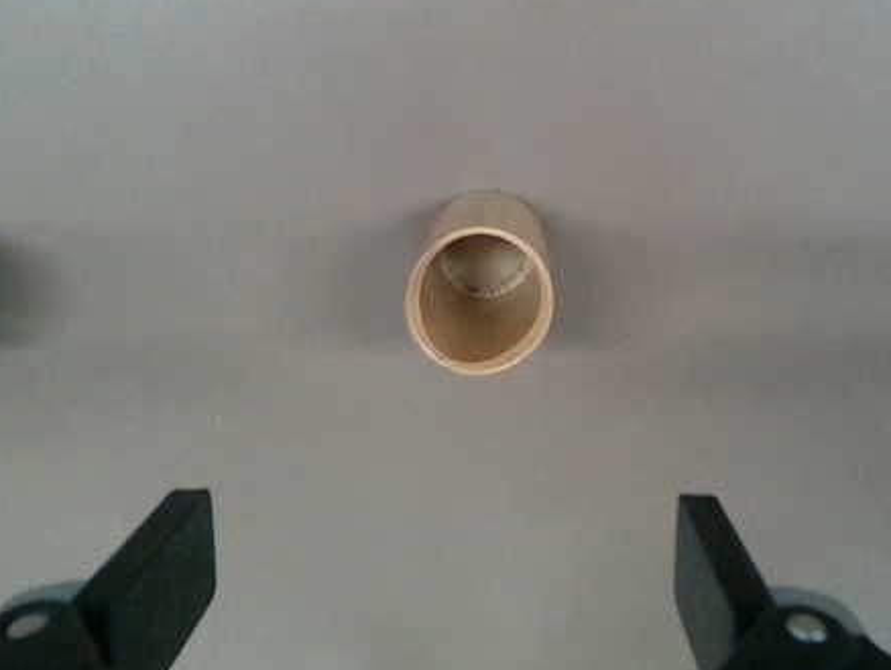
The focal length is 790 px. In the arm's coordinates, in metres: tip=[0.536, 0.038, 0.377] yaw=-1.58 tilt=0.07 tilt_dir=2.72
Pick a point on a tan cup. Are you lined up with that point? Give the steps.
Tan cup: pixel (481, 296)
Where the gripper would land: (498, 212)
Gap right in the picture ≈ -0.012 m
Gap up in the picture ≈ -0.055 m
Picture right, in the arm's axes = (cos(yaw), sin(yaw)) = (cos(-1.58), sin(-1.58)) = (-0.009, -1.000)
Picture up, in the arm's axes = (-sin(yaw), cos(yaw)) = (1.000, -0.009)
Move = gap right · picture right + gap up · picture up = -0.012 · (-0.009, -1.000) + (-0.055) · (1.000, -0.009) = (-0.055, 0.012) m
New position = tip + move = (0.536, 0.038) + (-0.055, 0.012) = (0.481, 0.050) m
Length of the move = √((-0.055)² + 0.012²) = 0.056 m
Lined up (within 0.02 m)? 0.056 ≥ 0.02, so no
